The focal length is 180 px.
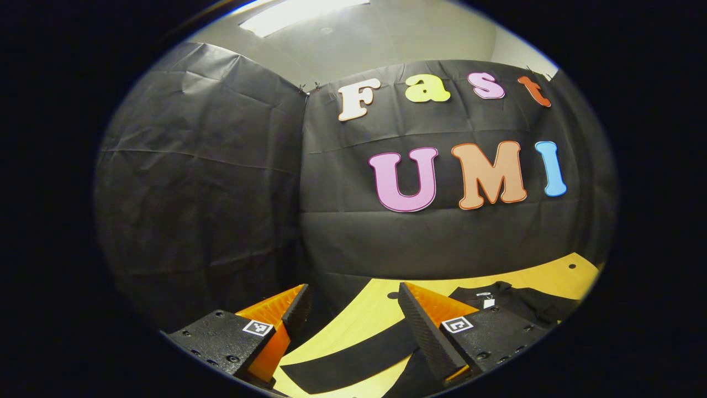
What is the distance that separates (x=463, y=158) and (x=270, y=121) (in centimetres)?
93.4

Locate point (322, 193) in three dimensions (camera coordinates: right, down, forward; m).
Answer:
(-0.159, -0.041, 0.898)

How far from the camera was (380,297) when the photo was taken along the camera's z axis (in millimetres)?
553

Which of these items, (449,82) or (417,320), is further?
(449,82)

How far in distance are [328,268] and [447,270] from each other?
1.899 ft

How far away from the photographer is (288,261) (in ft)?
2.363

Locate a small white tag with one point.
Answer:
[488,302]

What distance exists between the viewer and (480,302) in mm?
332

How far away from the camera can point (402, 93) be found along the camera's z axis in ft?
2.470

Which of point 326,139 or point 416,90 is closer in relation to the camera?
point 416,90

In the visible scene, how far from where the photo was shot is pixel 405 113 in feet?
2.430

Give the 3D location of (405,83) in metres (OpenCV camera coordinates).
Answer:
(0.294, -0.751, 0.742)

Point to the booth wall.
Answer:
(199, 188)

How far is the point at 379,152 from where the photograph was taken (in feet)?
2.588

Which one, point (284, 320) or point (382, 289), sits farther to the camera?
point (382, 289)

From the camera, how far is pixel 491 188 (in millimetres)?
555

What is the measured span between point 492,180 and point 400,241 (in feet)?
1.641

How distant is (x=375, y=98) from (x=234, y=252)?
1.064 meters

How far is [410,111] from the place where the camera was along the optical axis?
0.730 m
